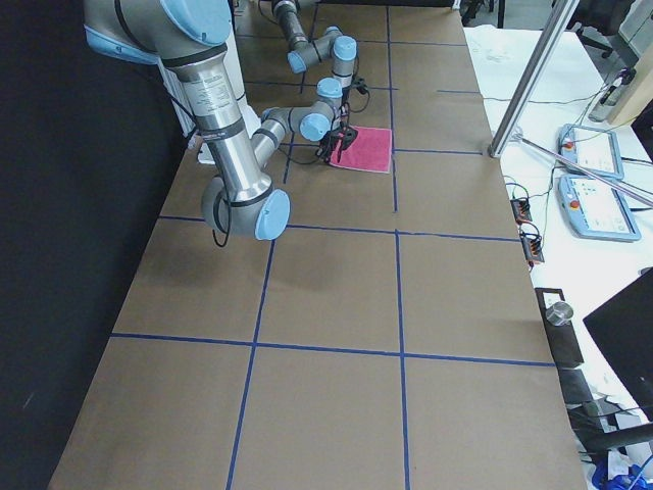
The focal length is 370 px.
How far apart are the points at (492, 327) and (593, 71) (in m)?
1.709
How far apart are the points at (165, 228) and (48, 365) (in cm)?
49.3
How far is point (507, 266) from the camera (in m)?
1.159
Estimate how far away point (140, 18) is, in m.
0.597
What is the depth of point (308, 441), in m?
0.889
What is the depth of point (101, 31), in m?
0.632
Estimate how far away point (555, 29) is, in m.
1.042
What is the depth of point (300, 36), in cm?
138.9
